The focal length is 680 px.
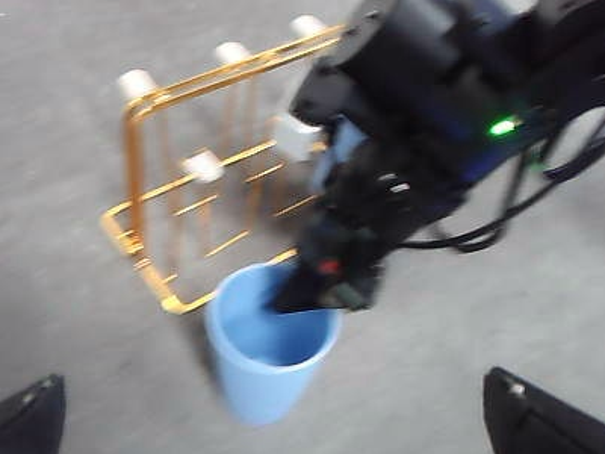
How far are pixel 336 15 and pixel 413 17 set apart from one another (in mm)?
553

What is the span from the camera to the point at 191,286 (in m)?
0.572

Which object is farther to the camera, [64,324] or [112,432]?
[64,324]

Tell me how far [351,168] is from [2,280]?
325 millimetres

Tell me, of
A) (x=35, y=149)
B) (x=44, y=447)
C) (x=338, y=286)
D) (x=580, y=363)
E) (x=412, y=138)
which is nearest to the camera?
(x=44, y=447)

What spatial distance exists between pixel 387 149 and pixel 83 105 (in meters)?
0.428

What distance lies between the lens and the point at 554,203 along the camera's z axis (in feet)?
2.282

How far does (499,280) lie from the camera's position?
62.1 centimetres

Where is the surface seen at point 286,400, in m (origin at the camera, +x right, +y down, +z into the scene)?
(-0.011, 0.119, 0.467)

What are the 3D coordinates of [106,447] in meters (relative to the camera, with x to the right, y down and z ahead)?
(-0.138, 0.155, 0.475)

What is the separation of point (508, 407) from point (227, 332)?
0.371 m

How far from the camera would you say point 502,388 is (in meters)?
0.123

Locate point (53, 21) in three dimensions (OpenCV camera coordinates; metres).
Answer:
(-0.279, -0.230, 0.774)

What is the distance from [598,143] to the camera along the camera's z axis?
1.317 ft

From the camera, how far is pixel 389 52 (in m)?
0.333

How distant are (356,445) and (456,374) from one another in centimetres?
10.7

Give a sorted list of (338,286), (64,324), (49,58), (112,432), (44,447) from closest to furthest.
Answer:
(44,447) < (338,286) < (112,432) < (64,324) < (49,58)

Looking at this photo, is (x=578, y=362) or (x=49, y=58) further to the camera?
(x=49, y=58)

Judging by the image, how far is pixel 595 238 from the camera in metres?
0.671

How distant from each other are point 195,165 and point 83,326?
0.175 m

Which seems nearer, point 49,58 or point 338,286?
point 338,286

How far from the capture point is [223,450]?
1.593 ft

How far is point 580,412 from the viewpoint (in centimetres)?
11.1
